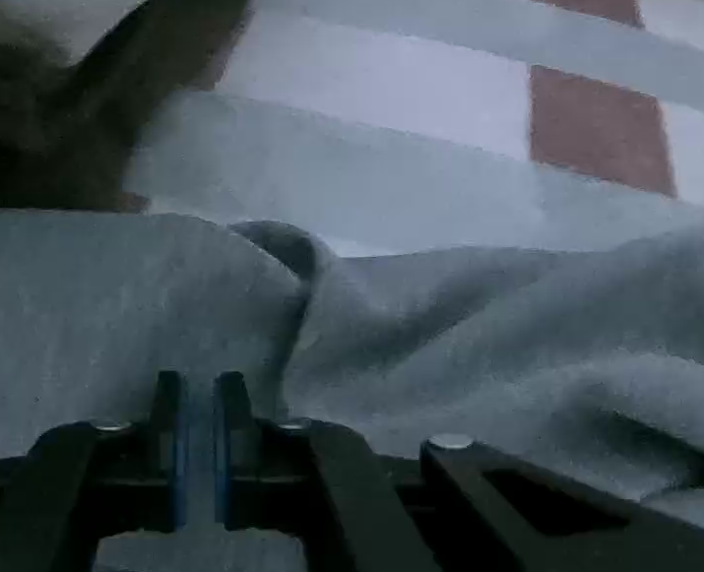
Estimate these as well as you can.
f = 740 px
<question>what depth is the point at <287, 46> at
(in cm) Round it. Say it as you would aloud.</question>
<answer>Thirty-two centimetres</answer>
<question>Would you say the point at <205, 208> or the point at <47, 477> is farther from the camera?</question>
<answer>The point at <205, 208></answer>
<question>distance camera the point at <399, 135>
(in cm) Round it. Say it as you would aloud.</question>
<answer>Twenty-nine centimetres</answer>
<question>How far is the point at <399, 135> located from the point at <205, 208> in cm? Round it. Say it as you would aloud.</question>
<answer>Nine centimetres</answer>
